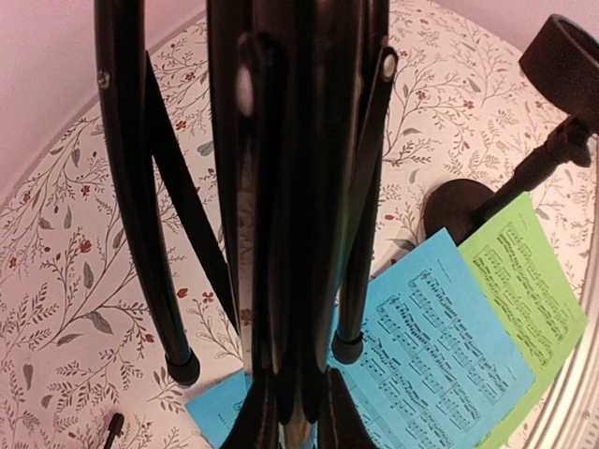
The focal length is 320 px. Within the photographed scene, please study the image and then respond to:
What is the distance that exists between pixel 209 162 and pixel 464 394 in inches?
14.39

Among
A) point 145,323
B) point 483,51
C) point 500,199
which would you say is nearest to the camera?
point 500,199

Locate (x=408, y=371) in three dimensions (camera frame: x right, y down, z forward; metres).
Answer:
(0.104, 0.141, 0.263)

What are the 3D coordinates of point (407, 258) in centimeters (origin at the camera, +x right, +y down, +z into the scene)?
(10.6, 3.6, 29.2)

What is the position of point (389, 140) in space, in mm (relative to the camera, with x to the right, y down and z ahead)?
(110, -95, 359)

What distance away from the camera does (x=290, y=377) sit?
75 mm

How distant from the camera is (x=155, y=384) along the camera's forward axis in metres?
0.255

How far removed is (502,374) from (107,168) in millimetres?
506

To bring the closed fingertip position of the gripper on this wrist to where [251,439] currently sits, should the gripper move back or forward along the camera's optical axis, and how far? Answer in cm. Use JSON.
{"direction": "back", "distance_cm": 3.8}

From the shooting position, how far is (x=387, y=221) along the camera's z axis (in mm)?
321

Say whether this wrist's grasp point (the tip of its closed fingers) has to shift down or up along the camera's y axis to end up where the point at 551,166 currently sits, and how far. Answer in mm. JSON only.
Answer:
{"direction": "up", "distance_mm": 92}

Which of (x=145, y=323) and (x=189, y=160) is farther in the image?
(x=189, y=160)

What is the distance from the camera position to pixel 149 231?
0.081 m

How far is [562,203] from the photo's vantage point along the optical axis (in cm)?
33.4

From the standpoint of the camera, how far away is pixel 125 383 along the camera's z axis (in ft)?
0.833

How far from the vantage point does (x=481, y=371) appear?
0.260m

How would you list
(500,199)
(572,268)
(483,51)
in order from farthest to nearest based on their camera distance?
(483,51) → (572,268) → (500,199)

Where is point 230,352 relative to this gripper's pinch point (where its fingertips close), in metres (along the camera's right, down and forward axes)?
(-0.061, 0.068, 0.177)

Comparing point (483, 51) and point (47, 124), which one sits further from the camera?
point (483, 51)

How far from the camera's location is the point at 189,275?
297 mm

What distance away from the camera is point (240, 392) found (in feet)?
0.835

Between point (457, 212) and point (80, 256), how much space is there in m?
0.412

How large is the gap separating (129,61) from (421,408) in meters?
0.325

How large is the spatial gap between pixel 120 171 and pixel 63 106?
44.7 centimetres

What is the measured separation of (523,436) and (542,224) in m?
0.255

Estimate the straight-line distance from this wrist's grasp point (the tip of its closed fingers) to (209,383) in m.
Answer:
0.208
